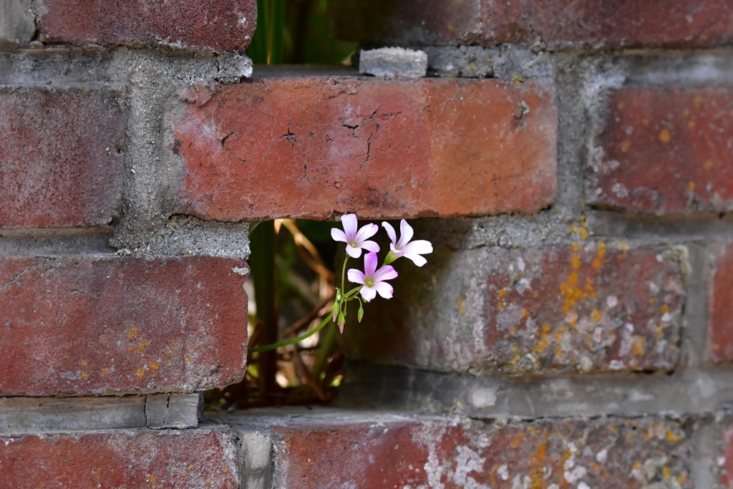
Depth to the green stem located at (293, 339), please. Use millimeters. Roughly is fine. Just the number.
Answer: 627
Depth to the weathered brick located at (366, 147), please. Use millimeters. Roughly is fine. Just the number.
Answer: 618
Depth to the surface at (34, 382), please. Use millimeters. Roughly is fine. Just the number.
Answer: 591
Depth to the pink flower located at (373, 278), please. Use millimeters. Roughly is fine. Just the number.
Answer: 622
